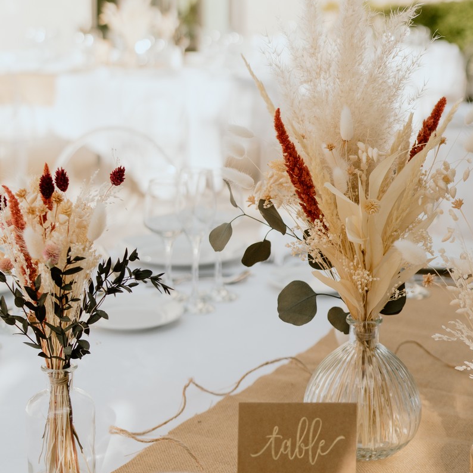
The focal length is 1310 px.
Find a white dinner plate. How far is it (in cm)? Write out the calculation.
Position in the image: (184, 250)
Edges: (126, 245), (243, 252)
Apparent size = √((243 - 126)² + (252 - 245)²) = 117 px
Actual size ≈ 17.8 cm
Depth = focal length · actual size / apparent size = 1310 · 17.8 / 117 = 199.3 cm
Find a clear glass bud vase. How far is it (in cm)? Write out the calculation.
Position in the image: (370, 390)
Edges: (348, 315), (398, 447)
Apparent size = √((398 - 348)² + (447 - 315)²) = 141 px
Actual size ≈ 13.9 cm
Depth = focal length · actual size / apparent size = 1310 · 13.9 / 141 = 129.1 cm
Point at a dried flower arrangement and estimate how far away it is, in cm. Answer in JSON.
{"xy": [350, 159], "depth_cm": 119.6}
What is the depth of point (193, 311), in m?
1.749
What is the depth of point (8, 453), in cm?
130.3
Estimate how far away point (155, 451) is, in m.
1.300
